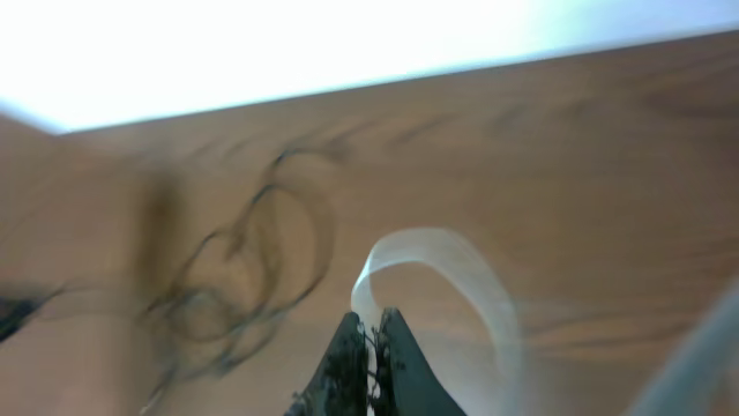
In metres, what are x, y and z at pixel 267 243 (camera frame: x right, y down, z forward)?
(-0.151, 0.056, 0.572)

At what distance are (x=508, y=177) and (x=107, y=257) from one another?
0.741 meters

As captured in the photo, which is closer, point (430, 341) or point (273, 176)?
point (430, 341)

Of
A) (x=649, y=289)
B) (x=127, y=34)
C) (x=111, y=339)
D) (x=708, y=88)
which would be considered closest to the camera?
(x=649, y=289)

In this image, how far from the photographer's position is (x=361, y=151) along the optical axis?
0.546 metres

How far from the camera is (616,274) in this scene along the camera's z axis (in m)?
0.377

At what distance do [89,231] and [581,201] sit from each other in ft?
2.929

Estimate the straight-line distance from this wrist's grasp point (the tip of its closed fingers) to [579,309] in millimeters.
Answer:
368

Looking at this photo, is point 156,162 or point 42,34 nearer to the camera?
point 42,34

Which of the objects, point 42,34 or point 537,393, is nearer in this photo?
point 537,393

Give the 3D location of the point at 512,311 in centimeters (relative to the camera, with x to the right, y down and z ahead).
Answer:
(16.0, 11.5, 40.8)

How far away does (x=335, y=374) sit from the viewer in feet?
0.215

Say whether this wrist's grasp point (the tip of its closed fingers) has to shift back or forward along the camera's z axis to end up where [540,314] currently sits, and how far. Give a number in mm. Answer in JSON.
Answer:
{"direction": "forward", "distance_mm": 300}

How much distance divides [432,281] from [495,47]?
301 mm

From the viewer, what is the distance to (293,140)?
1.993 ft

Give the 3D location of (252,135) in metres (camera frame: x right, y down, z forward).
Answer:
(-0.197, -0.122, 0.650)

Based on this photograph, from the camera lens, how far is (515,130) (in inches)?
18.20

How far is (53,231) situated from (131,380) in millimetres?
445

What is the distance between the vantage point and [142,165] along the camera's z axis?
759 mm

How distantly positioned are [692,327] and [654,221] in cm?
10.3

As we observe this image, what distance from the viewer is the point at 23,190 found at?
2.884 ft

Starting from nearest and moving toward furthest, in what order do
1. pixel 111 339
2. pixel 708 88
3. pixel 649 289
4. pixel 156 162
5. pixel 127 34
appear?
pixel 649 289 → pixel 708 88 → pixel 127 34 → pixel 111 339 → pixel 156 162

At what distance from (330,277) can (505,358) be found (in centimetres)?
23.6

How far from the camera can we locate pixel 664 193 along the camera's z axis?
38.0 centimetres

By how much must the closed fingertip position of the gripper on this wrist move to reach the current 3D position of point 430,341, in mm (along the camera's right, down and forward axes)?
(75, 122, 340)

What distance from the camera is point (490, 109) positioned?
48.3 cm

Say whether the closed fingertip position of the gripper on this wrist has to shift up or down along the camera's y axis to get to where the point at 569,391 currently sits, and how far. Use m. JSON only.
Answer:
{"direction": "down", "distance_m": 0.148}
